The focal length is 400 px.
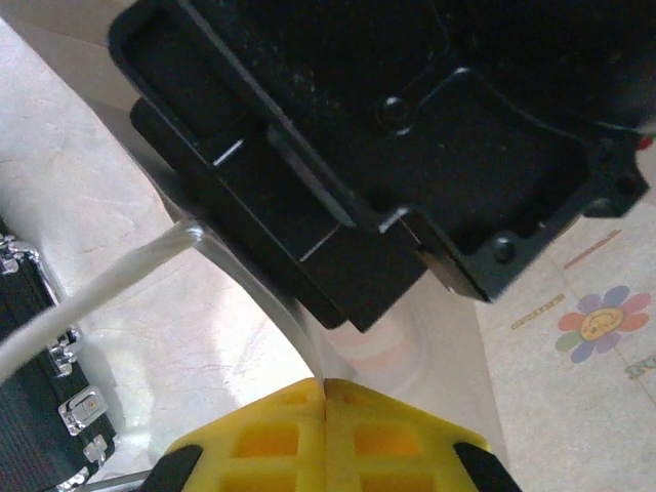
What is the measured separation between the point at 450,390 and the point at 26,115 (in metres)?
0.421

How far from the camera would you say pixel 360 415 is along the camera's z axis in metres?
0.072

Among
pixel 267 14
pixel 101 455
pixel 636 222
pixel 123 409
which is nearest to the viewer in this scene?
pixel 267 14

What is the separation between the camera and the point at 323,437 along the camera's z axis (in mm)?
65

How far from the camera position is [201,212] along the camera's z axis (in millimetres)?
79

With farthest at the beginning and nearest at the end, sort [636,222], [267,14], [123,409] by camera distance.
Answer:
[123,409] → [636,222] → [267,14]

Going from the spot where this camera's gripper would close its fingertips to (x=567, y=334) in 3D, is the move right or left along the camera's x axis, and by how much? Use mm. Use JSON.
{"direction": "right", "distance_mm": 200}

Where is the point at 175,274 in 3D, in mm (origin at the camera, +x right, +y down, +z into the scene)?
(-127, 23, 348)

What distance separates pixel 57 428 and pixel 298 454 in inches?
13.19

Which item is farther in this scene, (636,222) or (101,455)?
(101,455)

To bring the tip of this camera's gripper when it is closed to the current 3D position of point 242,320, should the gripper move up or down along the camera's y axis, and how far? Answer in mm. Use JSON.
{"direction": "down", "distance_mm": 28}

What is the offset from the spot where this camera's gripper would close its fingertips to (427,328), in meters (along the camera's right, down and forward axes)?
(0.080, 0.027, 0.215)

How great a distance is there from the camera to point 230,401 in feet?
1.178

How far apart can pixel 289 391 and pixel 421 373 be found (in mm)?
248

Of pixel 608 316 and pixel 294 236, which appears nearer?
pixel 294 236

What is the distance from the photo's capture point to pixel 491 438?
333 millimetres

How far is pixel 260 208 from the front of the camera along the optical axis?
2.54 inches

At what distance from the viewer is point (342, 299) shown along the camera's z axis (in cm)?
7.7

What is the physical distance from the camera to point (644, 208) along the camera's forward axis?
1.003 feet

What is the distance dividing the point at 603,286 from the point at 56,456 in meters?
0.445

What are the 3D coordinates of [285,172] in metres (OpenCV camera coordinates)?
(-0.006, -0.012, 0.064)

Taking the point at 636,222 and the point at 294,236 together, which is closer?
the point at 294,236

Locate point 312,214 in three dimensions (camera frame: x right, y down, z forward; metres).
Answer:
(-0.002, -0.005, 0.067)

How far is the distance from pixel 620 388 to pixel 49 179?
0.512m

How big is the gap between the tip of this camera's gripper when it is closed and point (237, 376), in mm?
285

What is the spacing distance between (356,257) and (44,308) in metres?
0.360

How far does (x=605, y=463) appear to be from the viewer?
0.334m
